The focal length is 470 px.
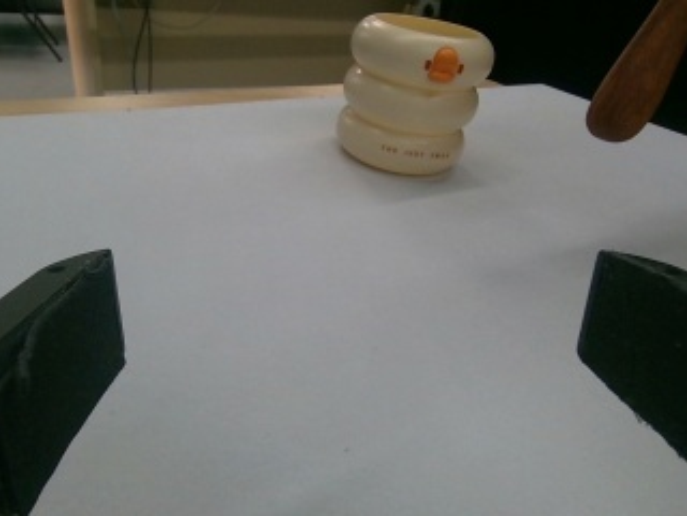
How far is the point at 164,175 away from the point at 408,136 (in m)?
0.18

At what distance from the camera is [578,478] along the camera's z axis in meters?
0.18

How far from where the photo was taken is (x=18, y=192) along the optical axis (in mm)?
257

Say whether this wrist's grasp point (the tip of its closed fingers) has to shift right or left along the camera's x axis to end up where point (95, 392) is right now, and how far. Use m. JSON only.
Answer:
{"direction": "left", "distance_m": 0.043}

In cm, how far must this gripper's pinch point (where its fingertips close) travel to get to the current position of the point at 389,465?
9.0

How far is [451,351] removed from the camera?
21.9 centimetres

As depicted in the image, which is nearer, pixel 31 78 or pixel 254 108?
pixel 254 108

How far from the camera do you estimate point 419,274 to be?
26.4cm

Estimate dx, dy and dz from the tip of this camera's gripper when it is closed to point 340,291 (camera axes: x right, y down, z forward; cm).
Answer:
(-0.2, 1.5, 12.7)

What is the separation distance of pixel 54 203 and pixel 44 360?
0.23m

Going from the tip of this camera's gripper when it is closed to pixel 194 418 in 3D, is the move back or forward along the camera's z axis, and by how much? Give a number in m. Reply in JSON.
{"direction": "forward", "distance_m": 0.053}

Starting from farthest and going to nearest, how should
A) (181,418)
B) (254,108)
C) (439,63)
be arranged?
(254,108) > (439,63) > (181,418)

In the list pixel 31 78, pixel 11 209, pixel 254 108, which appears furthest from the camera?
pixel 31 78

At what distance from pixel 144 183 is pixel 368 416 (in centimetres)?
20.7

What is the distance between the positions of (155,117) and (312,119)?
0.14 m

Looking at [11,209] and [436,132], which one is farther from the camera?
[436,132]

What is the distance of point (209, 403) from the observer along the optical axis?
0.560 feet

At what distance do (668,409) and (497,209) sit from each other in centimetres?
28.1

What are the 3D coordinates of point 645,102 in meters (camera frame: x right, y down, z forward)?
(0.155, -0.080, 0.254)

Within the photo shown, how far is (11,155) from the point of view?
0.29m

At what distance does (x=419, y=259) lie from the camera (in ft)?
0.91

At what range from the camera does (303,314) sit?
0.22 metres

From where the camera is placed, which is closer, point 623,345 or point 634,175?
point 623,345

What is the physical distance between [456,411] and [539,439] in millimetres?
32

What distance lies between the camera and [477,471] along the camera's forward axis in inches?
6.68

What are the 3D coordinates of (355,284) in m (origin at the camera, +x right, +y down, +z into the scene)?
(0.006, 0.014, 0.246)

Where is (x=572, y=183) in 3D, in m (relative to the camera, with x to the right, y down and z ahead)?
(0.194, -0.063, 0.416)
